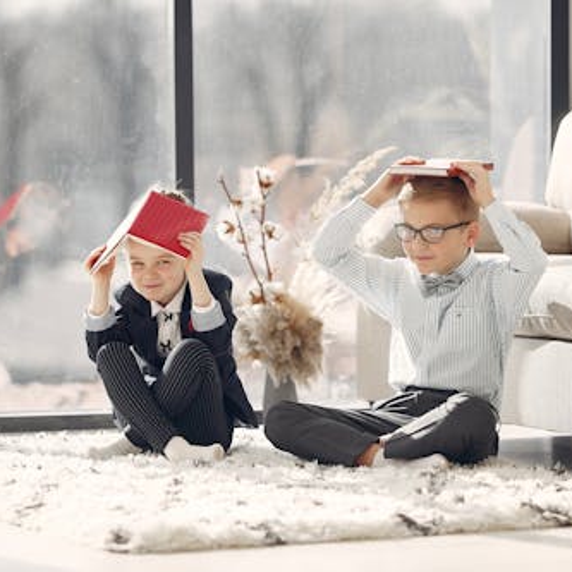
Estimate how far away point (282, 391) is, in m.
5.665
